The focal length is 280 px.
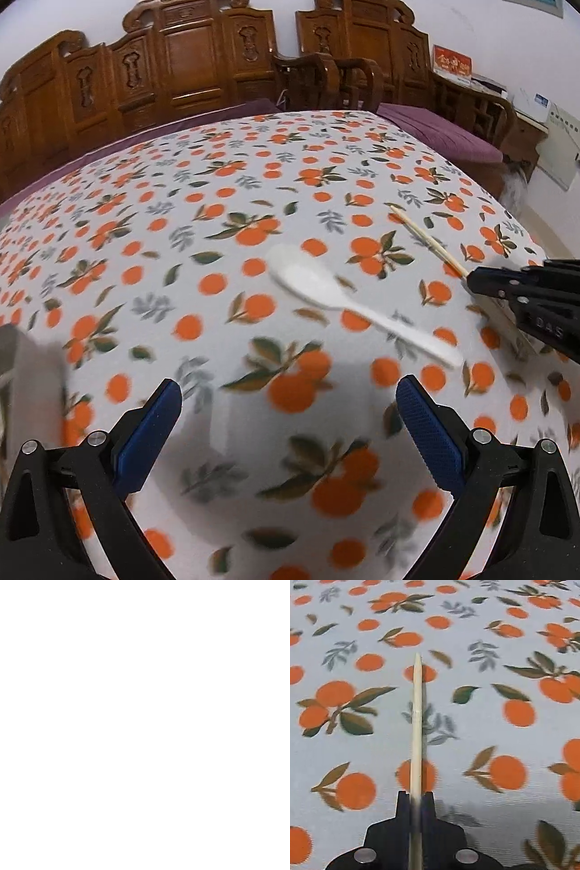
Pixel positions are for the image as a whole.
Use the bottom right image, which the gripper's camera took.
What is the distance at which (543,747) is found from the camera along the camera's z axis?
0.523 ft

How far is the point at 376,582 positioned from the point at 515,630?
0.165 metres

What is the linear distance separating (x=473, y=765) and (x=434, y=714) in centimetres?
4.1

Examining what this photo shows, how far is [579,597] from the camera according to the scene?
0.294 m

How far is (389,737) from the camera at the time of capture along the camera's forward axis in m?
0.160

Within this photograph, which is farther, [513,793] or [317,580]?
[317,580]

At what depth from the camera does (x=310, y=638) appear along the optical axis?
21.7cm

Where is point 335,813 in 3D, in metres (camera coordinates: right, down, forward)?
(-0.050, 0.045, 0.131)

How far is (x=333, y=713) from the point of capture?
6.64 inches

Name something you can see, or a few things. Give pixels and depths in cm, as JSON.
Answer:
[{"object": "pale wooden chopstick", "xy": [417, 721], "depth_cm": 16.2}, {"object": "table", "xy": [462, 608], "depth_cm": 24.9}]

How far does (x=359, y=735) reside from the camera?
0.160 meters

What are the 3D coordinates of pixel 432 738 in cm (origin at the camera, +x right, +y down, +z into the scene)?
(-0.2, 0.8, 16.1)

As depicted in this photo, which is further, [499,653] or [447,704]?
[499,653]

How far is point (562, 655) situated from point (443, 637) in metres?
0.103

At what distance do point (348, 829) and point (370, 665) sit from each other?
0.117 metres

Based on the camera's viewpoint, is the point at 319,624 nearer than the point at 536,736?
No

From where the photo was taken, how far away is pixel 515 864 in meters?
0.119

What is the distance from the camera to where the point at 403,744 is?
157mm
